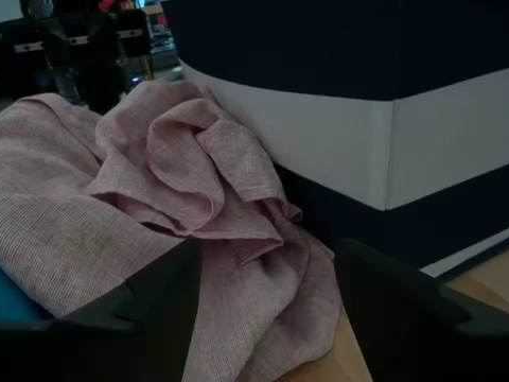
[INFO] the pink garment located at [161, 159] L/R of the gripper: Left.
